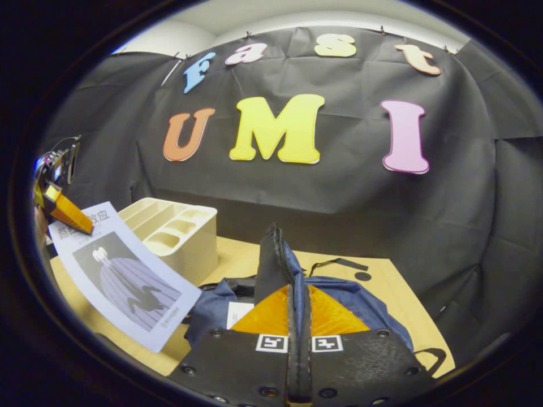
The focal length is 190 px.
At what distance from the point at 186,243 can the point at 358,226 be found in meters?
0.531

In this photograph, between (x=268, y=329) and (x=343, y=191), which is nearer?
(x=268, y=329)

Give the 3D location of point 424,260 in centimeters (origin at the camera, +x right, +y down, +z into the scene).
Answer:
(56.2, 22.7, 48.4)

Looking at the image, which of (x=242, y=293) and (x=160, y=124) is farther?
(x=160, y=124)

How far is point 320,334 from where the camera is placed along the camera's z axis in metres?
0.067

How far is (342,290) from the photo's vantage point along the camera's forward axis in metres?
0.374

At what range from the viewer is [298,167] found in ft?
2.046

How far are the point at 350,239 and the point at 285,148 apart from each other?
43.9 cm

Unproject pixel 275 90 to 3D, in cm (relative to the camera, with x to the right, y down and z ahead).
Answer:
(-0.3, -52.9, 63.0)

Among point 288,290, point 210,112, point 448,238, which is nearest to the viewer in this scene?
point 288,290

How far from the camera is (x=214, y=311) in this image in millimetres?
294

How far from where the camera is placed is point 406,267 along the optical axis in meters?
0.526

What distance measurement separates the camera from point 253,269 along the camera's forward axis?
0.534 m

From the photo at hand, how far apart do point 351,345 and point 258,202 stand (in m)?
0.644

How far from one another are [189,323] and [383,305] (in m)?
0.408

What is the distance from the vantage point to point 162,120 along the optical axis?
0.878 metres

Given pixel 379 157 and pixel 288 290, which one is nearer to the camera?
pixel 288 290

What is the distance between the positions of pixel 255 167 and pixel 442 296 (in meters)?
1.016

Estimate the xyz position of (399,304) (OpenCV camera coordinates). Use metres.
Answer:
(0.320, 0.289, 0.322)

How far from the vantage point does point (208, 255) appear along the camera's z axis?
485mm

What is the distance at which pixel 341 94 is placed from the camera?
538 millimetres

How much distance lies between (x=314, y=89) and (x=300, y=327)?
77.2 cm

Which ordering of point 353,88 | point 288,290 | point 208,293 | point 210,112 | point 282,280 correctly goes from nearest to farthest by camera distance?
point 288,290
point 282,280
point 208,293
point 353,88
point 210,112
